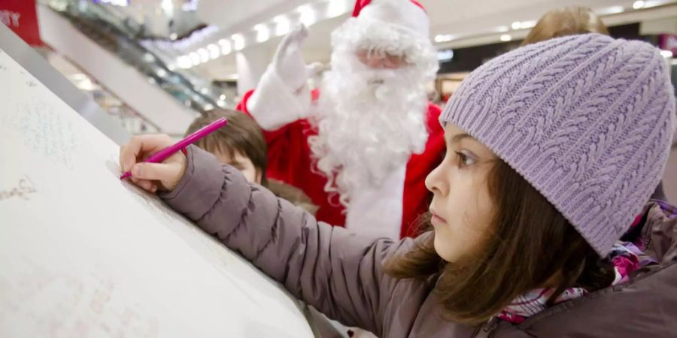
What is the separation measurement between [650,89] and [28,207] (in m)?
0.69

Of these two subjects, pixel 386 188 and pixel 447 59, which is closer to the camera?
pixel 386 188

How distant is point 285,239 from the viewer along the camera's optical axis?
80 centimetres

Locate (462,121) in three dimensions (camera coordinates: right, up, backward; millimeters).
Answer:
(177, 68, -612)

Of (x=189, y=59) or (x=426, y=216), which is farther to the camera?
(x=189, y=59)

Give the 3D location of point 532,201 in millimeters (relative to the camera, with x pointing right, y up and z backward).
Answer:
(263, -44, -583)

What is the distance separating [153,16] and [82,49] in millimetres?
3619

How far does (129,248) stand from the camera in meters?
0.45

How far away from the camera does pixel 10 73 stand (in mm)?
546

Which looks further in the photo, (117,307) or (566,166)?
(566,166)

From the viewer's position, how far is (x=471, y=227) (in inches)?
24.5

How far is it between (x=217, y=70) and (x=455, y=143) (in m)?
15.4

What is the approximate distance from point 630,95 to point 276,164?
1.15 m

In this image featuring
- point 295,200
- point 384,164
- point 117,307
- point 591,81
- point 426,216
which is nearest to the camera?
point 117,307

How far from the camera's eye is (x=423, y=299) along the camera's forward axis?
2.41ft

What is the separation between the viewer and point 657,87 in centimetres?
55

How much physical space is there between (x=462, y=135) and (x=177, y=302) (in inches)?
17.0

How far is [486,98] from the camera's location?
0.60 meters

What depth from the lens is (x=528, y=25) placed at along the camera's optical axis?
660 centimetres

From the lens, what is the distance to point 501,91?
1.92ft

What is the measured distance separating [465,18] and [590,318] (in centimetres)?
707

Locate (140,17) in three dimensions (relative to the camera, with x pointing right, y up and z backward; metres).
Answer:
(-4.12, 3.15, -8.96)

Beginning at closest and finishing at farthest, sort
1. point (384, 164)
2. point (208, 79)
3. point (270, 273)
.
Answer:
1. point (270, 273)
2. point (384, 164)
3. point (208, 79)
